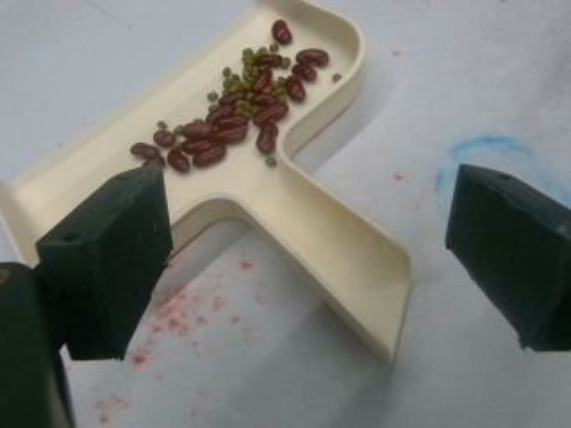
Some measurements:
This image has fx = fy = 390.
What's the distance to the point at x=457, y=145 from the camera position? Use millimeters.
155 millimeters
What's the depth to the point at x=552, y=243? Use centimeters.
7.0 centimeters
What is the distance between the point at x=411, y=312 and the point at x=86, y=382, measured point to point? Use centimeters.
11.7 centimeters
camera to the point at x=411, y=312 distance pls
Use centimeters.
12.7 centimeters
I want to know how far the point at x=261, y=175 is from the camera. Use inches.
6.6 inches
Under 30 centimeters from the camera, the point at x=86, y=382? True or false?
true
